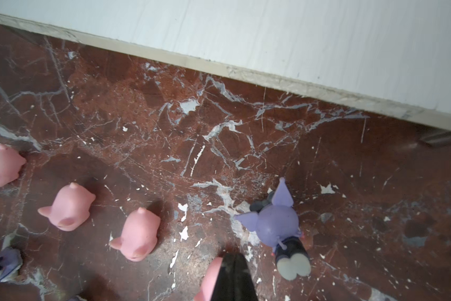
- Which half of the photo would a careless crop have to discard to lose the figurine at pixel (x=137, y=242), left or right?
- left
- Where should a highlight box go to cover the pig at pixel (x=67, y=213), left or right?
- left
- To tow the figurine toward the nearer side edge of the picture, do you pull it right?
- no
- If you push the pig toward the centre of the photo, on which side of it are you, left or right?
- left
